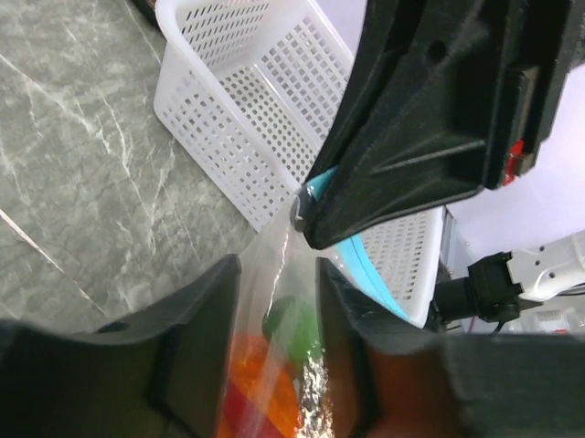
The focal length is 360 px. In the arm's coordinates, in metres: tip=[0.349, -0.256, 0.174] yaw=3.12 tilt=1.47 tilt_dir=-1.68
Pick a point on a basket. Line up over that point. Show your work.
Basket: pixel (254, 70)
Where the gripper would land: (277, 263)
Offset right in the image ≈ 0.065 m (as if seen from straight overhead; perspective puts the point's pixel left of the landing spot)
Offset up in the image ≈ 0.340 m
Image right, in the arm's axes = (cos(yaw), sin(yaw)) = (cos(3.12), sin(3.12)) = (-1.000, 0.022)
Image up, in the arm's axes = (-sin(yaw), cos(yaw)) = (-0.022, -1.000)
Move = offset right × image right + offset up × image up = 0.065 × (-1.000, 0.022) + 0.340 × (-0.022, -1.000) = (-0.072, -0.339) m
New position = tip + move = (0.349, -0.256) + (-0.072, -0.339) = (0.277, -0.595) m
Length of the move = √((-0.072)² + (-0.339)²) = 0.347 m
Lined up to begin with (within 0.02 m)? 0.347 ≥ 0.02, so no
